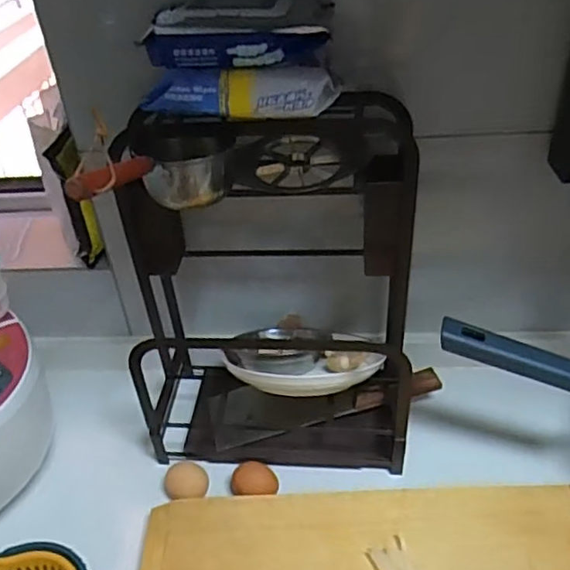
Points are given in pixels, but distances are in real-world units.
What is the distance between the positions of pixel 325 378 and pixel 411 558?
20.3cm

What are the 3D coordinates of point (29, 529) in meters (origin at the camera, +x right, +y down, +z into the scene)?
(-0.301, 0.288, 0.689)

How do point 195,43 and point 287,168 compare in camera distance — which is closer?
point 195,43

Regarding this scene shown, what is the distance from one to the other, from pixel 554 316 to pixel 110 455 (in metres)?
0.702

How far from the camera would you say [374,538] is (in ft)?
2.004

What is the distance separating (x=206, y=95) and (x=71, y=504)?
1.677 feet

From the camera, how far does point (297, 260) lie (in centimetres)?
90.9

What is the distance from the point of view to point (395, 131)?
0.580m

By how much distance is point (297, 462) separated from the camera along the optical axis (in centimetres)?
71.3

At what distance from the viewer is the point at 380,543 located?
60.6 centimetres

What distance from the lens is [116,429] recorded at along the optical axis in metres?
0.744

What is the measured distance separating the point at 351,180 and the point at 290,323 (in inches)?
10.54

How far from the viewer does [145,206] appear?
0.622 metres

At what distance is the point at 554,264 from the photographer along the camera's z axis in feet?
3.120

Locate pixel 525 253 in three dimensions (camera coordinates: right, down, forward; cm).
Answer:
(39.7, -5.2, 97.7)

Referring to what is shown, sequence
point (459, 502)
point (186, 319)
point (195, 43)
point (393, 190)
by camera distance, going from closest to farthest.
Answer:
point (195, 43) → point (393, 190) → point (459, 502) → point (186, 319)

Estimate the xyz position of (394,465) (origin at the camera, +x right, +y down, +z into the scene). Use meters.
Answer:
(0.129, 0.212, 0.696)

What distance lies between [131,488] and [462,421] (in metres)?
0.434

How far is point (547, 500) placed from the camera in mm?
641

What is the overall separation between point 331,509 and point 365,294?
28.9cm

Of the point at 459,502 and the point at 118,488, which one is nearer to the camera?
the point at 459,502

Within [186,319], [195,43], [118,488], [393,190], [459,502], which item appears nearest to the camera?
[195,43]
